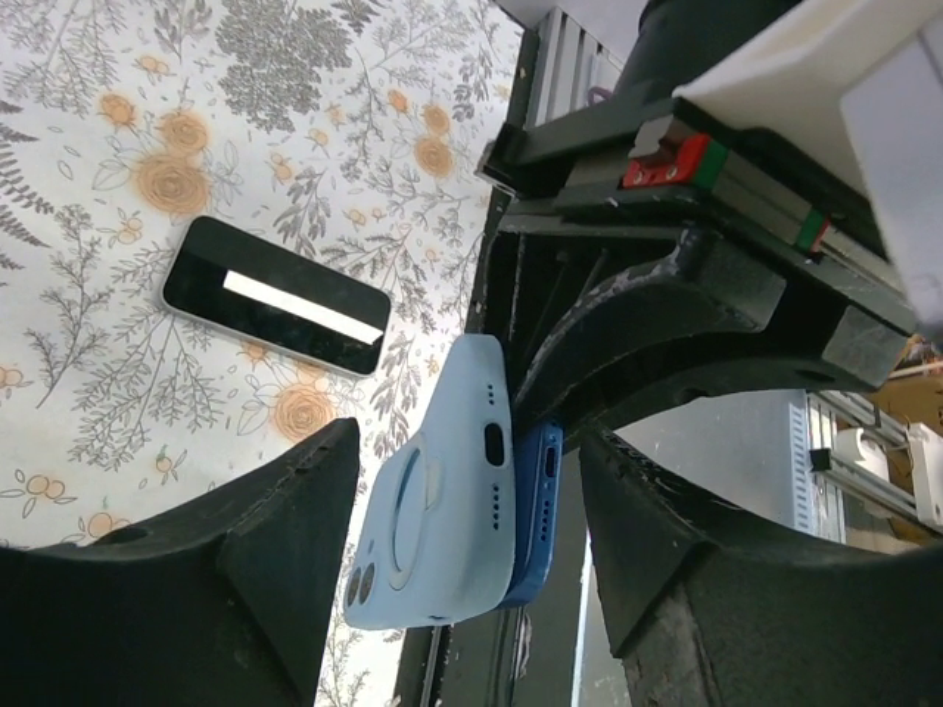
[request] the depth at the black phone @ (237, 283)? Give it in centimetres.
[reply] I'd estimate 37.2 cm.
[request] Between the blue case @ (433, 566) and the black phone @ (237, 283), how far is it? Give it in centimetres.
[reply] It comes to 28.3 cm.
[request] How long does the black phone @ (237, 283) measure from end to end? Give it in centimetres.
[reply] I make the black phone @ (237, 283) about 14.4 cm.
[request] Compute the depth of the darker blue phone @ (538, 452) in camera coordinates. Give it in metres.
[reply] Maybe 0.155 m.
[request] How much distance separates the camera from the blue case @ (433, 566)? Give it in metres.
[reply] 0.151 m.
